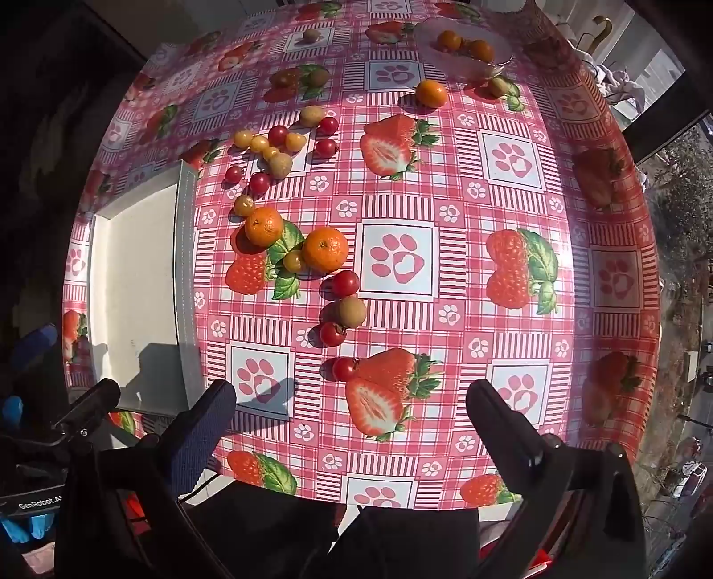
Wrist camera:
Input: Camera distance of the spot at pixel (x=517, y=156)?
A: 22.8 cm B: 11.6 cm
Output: A
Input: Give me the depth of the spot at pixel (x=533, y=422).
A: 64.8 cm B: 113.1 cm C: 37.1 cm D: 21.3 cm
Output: D
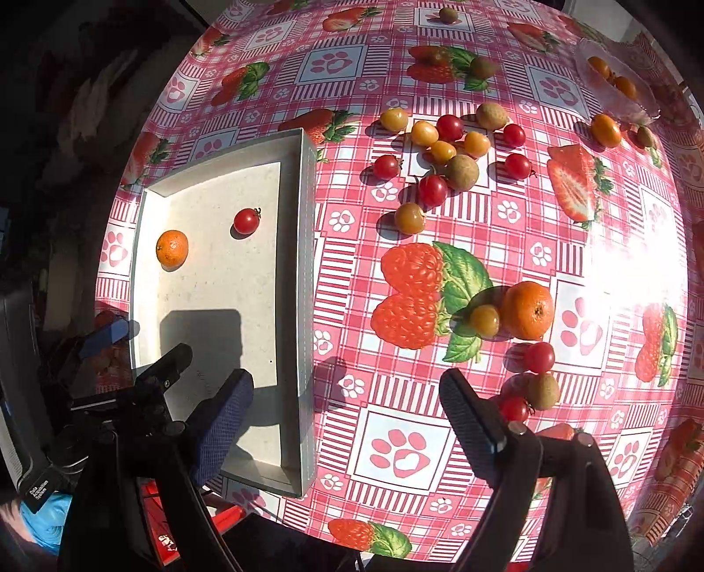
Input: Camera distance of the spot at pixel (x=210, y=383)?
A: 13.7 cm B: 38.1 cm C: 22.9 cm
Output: C
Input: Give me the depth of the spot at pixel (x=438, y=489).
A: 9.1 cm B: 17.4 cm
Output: B
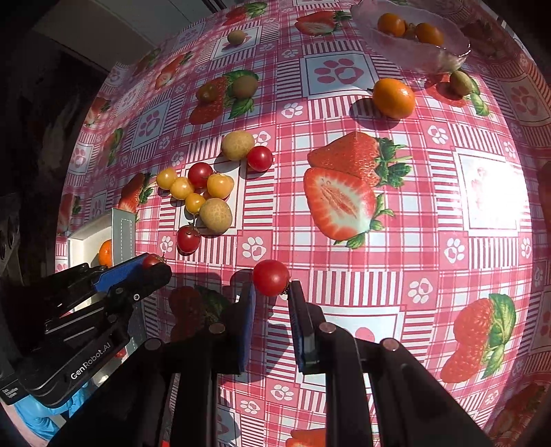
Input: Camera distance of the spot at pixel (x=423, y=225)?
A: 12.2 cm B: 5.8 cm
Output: A
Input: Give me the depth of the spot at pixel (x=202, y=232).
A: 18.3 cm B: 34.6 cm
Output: A
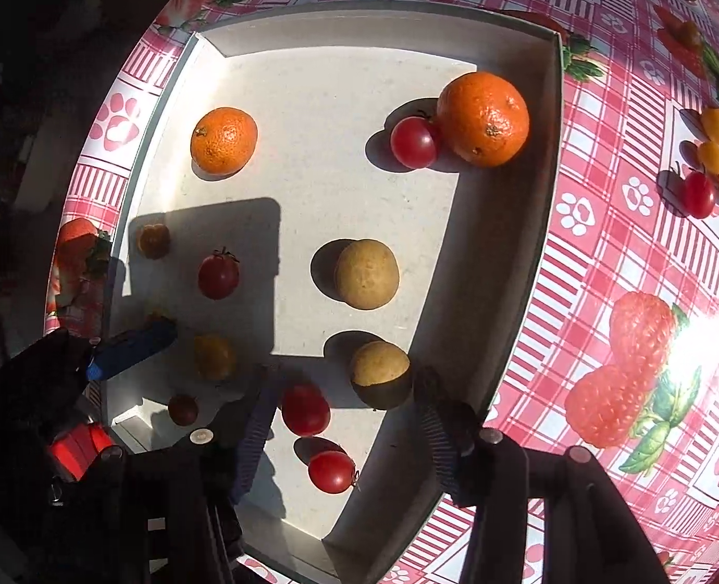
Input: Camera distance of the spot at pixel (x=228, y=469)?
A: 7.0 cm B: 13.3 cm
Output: A
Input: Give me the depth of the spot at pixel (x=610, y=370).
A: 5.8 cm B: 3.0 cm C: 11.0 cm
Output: C
